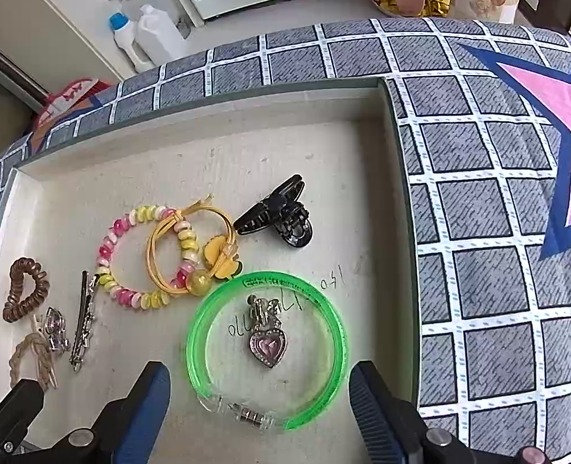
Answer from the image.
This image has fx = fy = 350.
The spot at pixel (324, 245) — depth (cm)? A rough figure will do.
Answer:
Depth: 18 cm.
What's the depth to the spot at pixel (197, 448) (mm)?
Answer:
About 152 mm.
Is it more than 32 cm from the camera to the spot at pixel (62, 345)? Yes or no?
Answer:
no
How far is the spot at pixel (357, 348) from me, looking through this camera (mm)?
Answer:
154 mm.
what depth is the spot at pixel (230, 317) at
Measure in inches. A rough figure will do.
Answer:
Roughly 7 in from the viewpoint.
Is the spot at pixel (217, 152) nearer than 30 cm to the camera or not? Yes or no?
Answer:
yes
